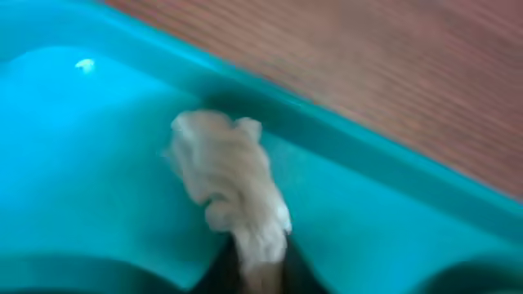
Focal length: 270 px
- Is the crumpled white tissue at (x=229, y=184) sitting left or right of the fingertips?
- Left.
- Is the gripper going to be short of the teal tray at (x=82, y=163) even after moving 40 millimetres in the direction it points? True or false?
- False.
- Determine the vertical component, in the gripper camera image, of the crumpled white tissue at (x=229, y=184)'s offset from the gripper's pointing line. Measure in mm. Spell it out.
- Up seventeen millimetres.
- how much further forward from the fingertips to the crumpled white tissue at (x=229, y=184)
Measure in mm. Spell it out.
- Twelve millimetres.
